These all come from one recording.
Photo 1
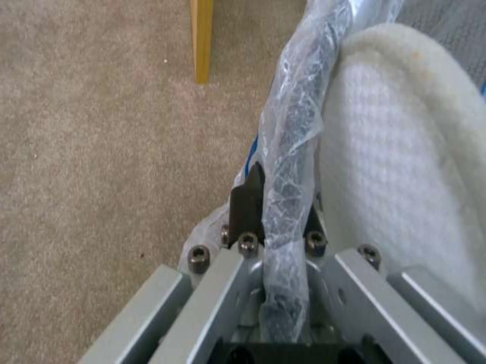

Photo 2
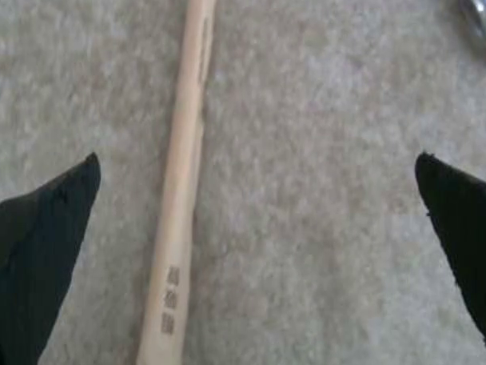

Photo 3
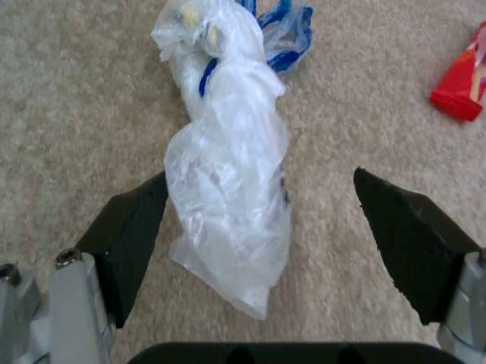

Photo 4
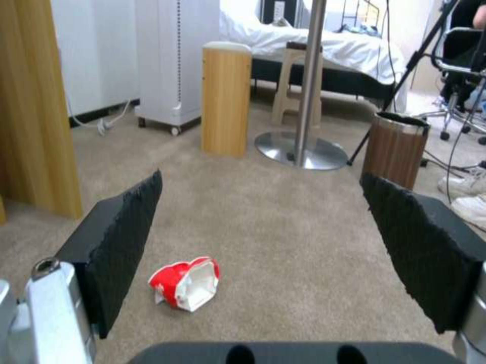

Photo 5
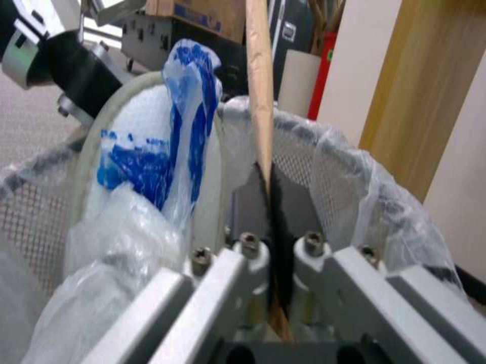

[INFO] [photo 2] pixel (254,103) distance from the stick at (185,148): 53 mm
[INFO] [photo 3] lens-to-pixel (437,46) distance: 248 mm
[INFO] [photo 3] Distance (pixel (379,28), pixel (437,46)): 64 mm
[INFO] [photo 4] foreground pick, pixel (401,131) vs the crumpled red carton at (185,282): the crumpled red carton at (185,282)
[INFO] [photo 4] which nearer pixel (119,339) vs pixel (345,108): pixel (119,339)
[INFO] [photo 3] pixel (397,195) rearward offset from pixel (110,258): 22 mm
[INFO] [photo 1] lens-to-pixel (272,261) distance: 93 mm
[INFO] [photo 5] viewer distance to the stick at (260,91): 146 mm
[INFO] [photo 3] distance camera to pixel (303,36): 209 mm
